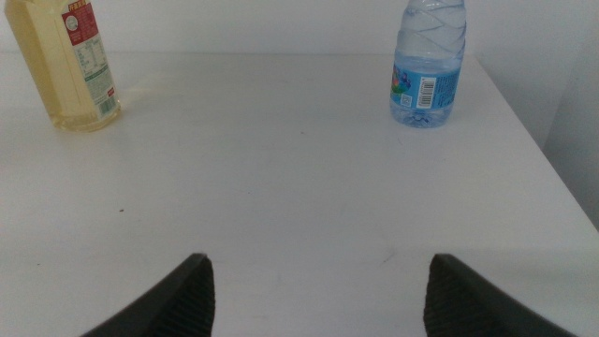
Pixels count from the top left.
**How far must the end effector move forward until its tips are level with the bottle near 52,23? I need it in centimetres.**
29.6 cm

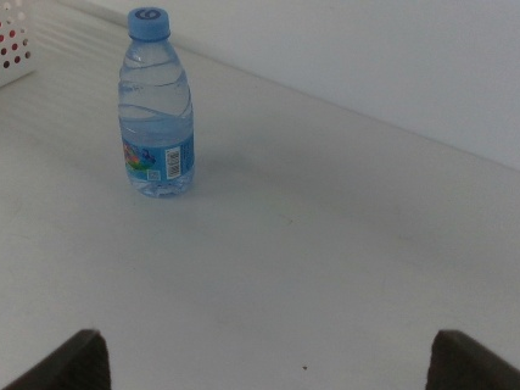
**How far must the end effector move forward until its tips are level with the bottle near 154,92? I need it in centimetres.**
35.4 cm

